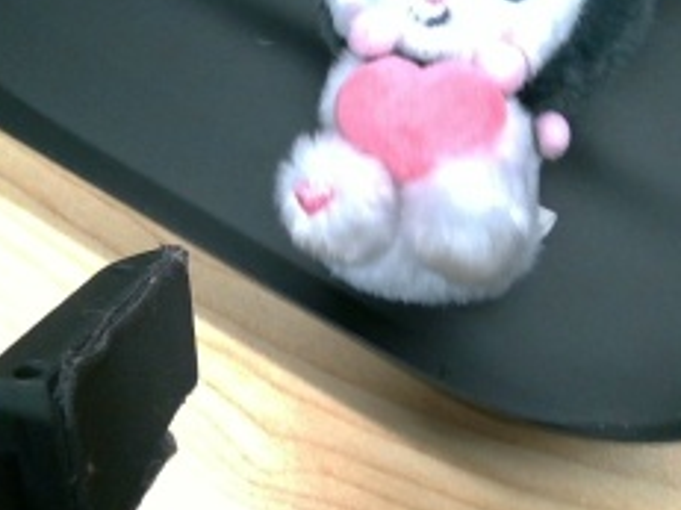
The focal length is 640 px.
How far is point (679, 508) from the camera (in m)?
0.153
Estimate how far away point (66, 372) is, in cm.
6.4
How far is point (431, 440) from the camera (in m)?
0.156
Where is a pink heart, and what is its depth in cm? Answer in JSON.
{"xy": [420, 116], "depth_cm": 11.9}
